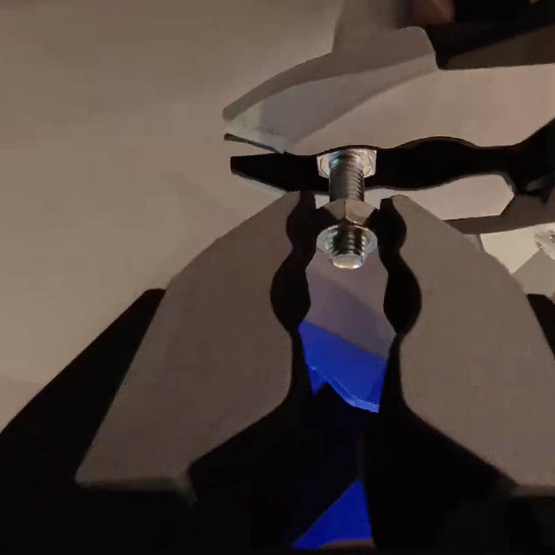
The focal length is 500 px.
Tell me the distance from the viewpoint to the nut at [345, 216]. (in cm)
12
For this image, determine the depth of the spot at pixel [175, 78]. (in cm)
21
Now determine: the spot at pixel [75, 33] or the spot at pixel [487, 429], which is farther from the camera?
spot at pixel [75, 33]
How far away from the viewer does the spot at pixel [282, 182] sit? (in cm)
15
